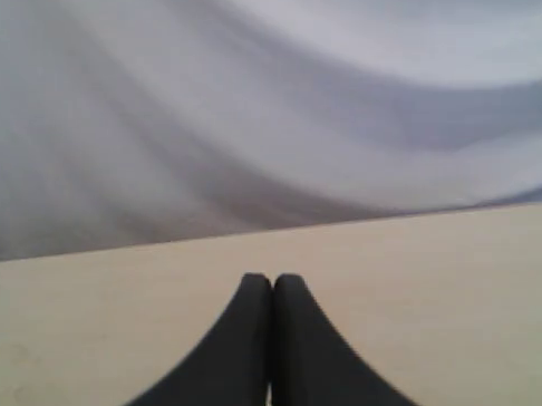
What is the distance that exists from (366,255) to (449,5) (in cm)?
33.1

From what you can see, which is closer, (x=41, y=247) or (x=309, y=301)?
(x=309, y=301)

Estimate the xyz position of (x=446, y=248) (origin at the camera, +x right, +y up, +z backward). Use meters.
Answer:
(0.196, -0.050, -0.625)

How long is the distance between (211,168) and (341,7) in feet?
0.988

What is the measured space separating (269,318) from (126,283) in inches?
22.07

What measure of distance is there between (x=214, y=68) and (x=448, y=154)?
1.185 feet

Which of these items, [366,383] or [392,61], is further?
[392,61]

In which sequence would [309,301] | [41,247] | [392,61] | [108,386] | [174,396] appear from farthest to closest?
[41,247]
[392,61]
[108,386]
[309,301]
[174,396]

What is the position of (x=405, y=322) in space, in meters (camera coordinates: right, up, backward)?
(0.121, -0.108, -0.506)

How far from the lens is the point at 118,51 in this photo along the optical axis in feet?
2.423

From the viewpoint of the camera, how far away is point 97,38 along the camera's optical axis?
731 mm

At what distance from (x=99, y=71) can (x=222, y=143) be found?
0.198 m

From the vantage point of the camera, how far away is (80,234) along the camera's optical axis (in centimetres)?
91.2

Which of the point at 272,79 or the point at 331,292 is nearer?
the point at 331,292

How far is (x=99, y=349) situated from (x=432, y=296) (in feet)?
1.049

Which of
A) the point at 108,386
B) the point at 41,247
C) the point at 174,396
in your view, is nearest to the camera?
the point at 174,396

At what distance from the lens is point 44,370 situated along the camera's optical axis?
0.497 meters

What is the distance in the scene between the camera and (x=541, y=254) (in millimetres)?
591

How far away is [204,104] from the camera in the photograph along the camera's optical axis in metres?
0.772

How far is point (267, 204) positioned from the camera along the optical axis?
2.820 ft

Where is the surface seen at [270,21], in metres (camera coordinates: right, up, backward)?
(-0.001, 0.230, -0.687)

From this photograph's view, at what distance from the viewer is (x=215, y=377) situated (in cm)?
7.6

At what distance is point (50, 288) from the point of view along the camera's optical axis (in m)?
0.640
